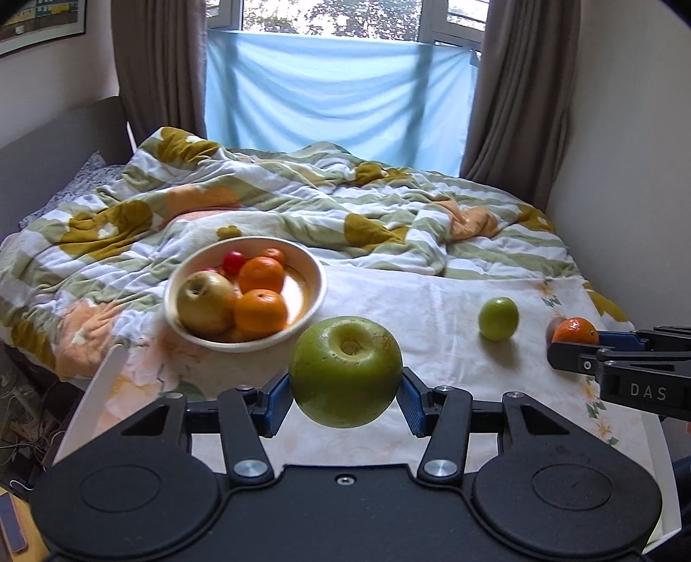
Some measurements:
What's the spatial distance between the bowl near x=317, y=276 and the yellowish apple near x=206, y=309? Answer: Roughly 13.8 cm.
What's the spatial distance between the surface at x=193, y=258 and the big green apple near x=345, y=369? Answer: Roughly 34.2 cm.
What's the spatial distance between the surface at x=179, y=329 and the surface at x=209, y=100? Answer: Roughly 145.3 cm.
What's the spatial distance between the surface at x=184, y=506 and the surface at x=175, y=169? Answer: Roughly 112.1 cm.
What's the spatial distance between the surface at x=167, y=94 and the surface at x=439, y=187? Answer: Roughly 125.0 cm.
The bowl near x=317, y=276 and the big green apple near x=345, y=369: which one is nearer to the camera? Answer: The big green apple.
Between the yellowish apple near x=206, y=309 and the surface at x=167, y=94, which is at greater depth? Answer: The surface at x=167, y=94.
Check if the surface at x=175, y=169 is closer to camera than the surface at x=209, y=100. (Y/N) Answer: Y.
